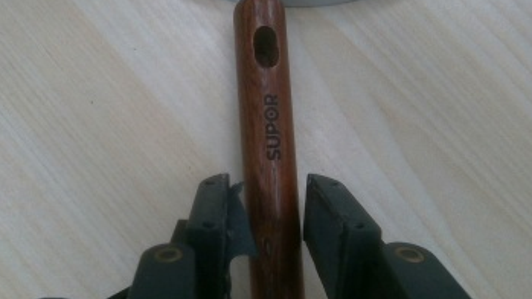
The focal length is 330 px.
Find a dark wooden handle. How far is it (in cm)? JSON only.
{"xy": [258, 16], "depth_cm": 11.2}
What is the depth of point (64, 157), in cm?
12.5
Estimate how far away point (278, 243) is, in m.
0.090
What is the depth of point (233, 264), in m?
0.108
